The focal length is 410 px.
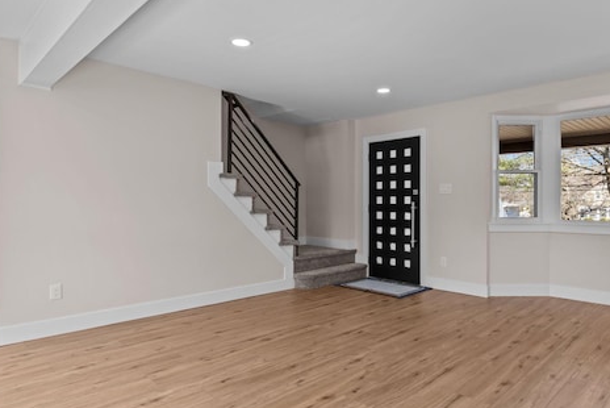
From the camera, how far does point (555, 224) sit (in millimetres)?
4720

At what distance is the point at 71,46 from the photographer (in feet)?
9.39

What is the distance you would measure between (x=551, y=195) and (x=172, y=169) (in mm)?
4362

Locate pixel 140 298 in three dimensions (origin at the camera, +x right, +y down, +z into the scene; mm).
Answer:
(-1590, 915, 4194)

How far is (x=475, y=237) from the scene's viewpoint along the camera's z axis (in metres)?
4.93

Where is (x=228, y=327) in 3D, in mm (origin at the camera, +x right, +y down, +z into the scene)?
(-681, 1110, 3823)

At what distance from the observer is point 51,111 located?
3721 millimetres

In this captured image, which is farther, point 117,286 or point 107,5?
point 117,286

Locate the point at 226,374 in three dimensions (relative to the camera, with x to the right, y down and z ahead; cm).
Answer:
(-51, 112, 280)

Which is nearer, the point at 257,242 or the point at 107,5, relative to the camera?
the point at 107,5

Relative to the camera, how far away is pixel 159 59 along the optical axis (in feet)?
12.6

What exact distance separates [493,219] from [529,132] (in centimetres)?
119

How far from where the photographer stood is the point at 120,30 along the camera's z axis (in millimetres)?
3222

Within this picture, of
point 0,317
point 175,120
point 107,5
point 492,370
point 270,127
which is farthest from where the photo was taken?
point 270,127

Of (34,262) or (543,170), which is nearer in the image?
(34,262)

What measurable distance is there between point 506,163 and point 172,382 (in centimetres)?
434

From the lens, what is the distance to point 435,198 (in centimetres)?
534

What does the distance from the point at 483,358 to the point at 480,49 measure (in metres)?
2.46

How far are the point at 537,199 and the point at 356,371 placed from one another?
3469 millimetres

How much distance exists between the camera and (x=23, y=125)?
11.8 ft

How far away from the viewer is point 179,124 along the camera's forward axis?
447 centimetres

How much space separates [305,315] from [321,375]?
1.45 meters

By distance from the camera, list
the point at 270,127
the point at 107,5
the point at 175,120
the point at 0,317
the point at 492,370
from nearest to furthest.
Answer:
the point at 107,5 → the point at 492,370 → the point at 0,317 → the point at 175,120 → the point at 270,127
